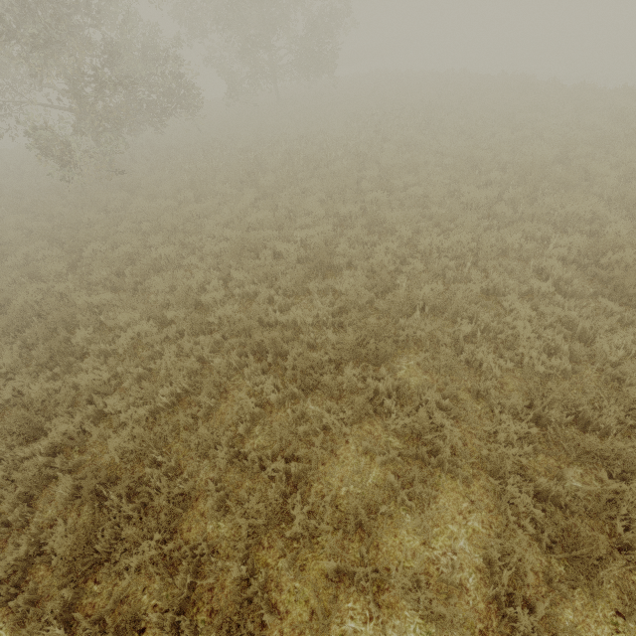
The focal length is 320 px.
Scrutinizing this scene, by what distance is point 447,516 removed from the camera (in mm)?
3791

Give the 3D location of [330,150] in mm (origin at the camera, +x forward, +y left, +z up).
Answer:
(13273, -518, 6989)

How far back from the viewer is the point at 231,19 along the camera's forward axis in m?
18.6

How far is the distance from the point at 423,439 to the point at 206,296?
5.11 meters

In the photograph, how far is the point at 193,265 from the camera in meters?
8.66

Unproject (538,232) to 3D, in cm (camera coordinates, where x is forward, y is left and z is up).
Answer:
(720, -498, 194)

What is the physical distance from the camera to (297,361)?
5.14 meters

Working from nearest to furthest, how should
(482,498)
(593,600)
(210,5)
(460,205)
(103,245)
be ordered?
(593,600) < (482,498) < (460,205) < (103,245) < (210,5)

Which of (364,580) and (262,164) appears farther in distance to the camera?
(262,164)

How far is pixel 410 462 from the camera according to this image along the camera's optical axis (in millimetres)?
4297

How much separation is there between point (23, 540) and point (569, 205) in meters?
11.8

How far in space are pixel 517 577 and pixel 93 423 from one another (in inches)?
242

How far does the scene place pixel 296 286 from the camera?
6.85m

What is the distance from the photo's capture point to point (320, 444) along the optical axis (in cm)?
455

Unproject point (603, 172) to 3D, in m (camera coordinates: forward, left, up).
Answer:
(8.59, -7.71, 3.93)

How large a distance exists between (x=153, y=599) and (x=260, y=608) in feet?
4.23

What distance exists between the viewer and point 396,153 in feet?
40.9

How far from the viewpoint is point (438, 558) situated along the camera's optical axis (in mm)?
3463

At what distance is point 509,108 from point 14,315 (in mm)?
20232

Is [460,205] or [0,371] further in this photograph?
[460,205]

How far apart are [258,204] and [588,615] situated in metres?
11.4

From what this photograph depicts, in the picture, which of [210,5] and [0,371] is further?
[210,5]

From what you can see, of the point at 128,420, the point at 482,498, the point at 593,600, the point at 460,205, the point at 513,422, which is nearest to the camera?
the point at 593,600
